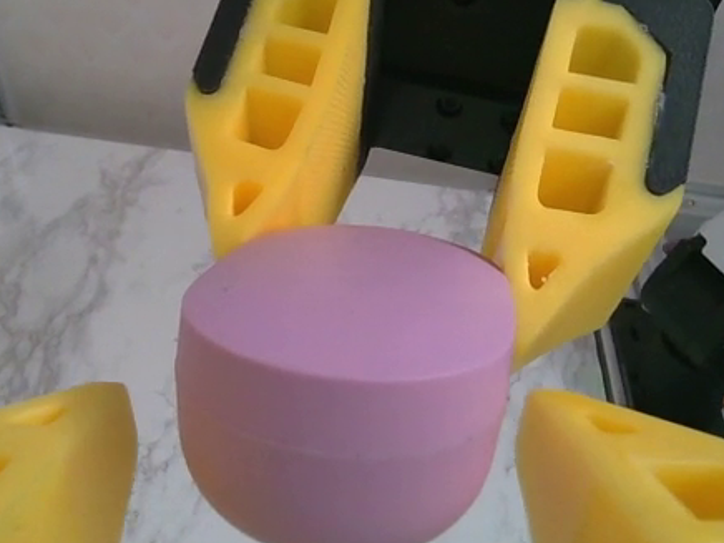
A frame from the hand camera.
How far off is pixel x=452, y=148 from whoever took this picture, in inches?
7 inches

Tell me the distance from the camera to pixel x=50, y=346.
A. 21 inches
B. 10 inches
A

Calculate the distance from pixel x=713, y=424 to pixel x=37, y=103.
A. 61 inches
B. 32 inches
B

From where this photo was taken, how far away is pixel x=648, y=332?
A. 22 inches
B. 12 inches
C. 76 inches
D. 41 inches
A

how about pixel x=163, y=155, is it farther than 71 inches from the camera
A. No
B. Yes
A

Say how much deeper pixel x=37, y=103 sits than pixel x=419, y=528.
A. 58 inches
B. 28 inches
B

Not the pixel distance, the real one: how far is pixel x=163, y=155 from pixel x=50, y=346?
A. 11 inches
B. 7 inches
A

Pixel x=713, y=424 — depth?
A. 34 inches
B. 56 inches
C. 92 inches
D. 21 inches
D

